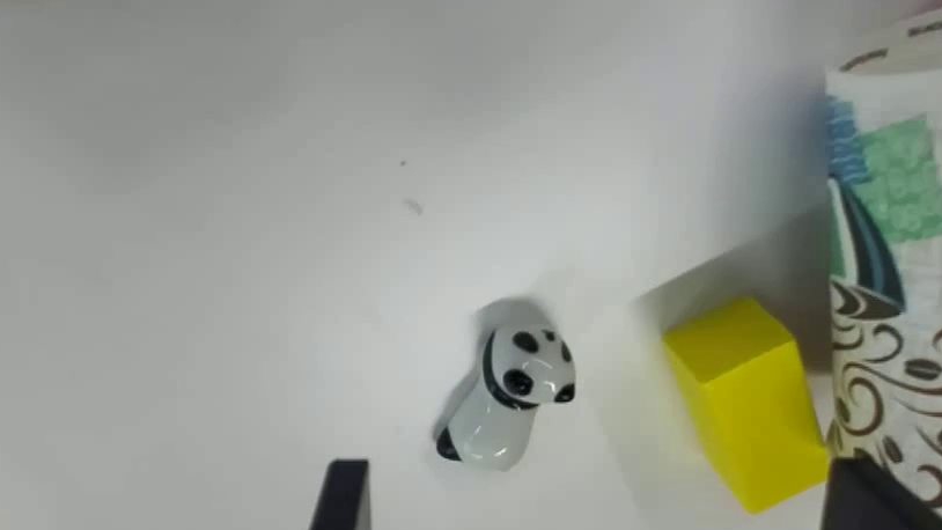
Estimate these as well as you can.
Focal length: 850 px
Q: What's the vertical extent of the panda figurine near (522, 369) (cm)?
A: I'd say 2.2cm.
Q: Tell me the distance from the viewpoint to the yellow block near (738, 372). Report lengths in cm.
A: 24.5cm.
